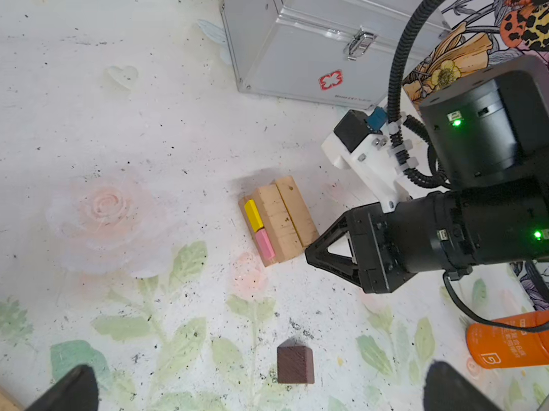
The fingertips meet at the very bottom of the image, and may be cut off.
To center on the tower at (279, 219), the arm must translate right.
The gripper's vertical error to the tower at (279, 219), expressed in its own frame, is 92 millimetres down.
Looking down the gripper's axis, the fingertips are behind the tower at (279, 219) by 237 millimetres.
